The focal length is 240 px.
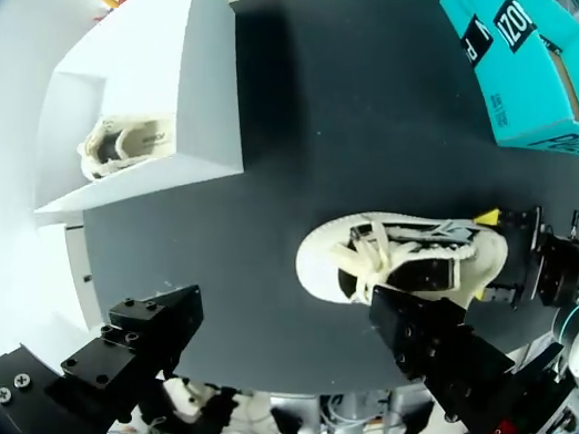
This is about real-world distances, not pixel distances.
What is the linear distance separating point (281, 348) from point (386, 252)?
0.216 metres

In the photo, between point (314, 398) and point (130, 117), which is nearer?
point (130, 117)

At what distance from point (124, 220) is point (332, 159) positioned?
0.351 m

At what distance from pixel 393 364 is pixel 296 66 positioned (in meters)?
0.448

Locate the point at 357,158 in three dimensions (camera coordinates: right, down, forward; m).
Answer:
(0.082, -0.069, 0.267)

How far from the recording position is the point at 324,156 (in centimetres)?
27.4

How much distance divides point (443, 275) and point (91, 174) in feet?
1.656

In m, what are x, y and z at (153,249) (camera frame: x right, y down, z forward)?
(-0.216, 0.054, 0.326)

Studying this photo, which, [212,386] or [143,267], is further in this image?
[212,386]

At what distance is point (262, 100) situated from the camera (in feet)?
0.916

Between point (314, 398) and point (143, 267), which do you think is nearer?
point (143, 267)

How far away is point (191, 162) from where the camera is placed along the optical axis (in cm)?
18.8

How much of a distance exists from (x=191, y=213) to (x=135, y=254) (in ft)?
0.478

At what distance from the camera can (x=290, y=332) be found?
297mm

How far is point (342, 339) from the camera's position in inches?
11.23

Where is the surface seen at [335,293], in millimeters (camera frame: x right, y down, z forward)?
(48, 80, 231)

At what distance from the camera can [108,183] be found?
0.628 ft

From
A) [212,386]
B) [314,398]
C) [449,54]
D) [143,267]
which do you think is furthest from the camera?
[212,386]

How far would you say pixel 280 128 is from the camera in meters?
0.280

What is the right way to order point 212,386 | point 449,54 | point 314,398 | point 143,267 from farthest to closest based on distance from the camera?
1. point 212,386
2. point 314,398
3. point 143,267
4. point 449,54

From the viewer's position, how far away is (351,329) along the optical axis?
28.2 cm

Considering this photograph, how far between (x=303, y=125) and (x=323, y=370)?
0.345m

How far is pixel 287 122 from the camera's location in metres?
0.277
